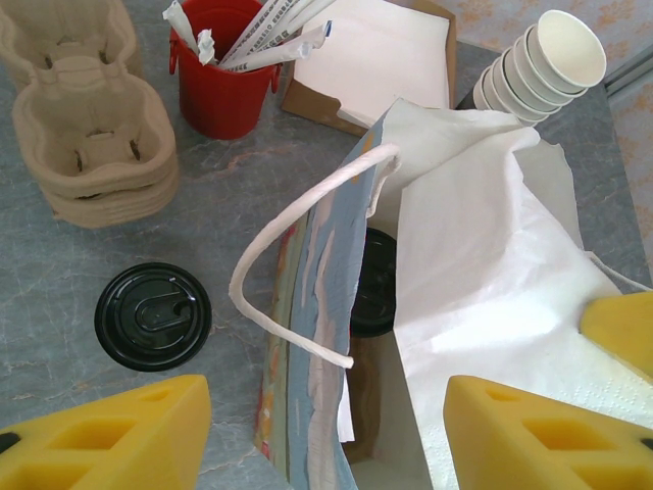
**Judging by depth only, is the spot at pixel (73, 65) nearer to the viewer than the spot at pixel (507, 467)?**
No

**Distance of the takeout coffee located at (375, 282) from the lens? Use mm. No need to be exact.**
318 mm

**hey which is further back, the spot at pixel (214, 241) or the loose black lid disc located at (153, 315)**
The spot at pixel (214, 241)

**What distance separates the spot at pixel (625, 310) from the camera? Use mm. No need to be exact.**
153 mm

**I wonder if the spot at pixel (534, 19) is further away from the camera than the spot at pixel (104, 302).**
Yes

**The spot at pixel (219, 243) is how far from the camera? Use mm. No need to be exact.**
424 mm

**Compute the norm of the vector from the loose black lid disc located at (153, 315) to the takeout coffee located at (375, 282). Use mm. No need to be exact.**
191 mm

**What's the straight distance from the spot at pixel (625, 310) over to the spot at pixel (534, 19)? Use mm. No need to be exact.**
650 mm

